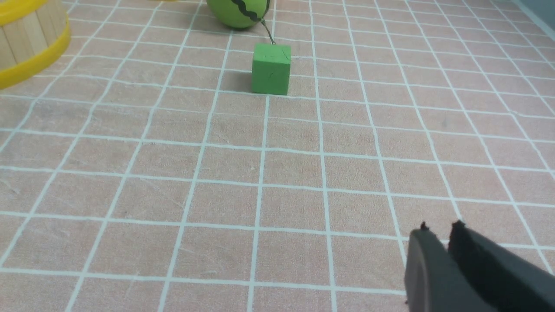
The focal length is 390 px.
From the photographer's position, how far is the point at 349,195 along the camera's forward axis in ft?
0.96

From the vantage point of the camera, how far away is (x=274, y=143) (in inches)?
12.89

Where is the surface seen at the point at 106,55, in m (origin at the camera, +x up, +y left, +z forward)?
(0.109, 0.182, 0.401)

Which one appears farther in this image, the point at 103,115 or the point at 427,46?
the point at 427,46

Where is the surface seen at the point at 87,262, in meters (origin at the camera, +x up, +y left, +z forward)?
(-0.059, 0.117, 0.235)

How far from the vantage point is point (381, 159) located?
32.6 cm

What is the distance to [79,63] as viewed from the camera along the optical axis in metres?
0.39

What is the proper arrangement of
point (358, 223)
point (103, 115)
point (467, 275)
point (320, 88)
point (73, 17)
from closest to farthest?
point (467, 275) < point (358, 223) < point (103, 115) < point (320, 88) < point (73, 17)

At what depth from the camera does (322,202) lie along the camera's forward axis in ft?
0.94

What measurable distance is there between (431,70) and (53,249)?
1.302ft

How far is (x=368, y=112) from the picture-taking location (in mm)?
372

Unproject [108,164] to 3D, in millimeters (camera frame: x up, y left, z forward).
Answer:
(-1, 131, 293)

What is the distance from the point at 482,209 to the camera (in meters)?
0.30

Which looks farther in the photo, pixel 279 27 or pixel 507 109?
pixel 279 27

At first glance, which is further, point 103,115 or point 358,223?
point 103,115

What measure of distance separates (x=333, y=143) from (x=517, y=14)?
0.45m

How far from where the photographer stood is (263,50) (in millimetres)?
371

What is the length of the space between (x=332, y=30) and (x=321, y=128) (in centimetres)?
20.0

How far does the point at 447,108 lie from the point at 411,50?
0.383 ft

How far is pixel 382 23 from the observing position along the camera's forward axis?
521mm

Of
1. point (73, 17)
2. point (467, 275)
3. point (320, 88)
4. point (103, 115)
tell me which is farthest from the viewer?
point (73, 17)

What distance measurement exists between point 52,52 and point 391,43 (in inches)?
14.60

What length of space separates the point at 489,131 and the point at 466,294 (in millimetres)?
330
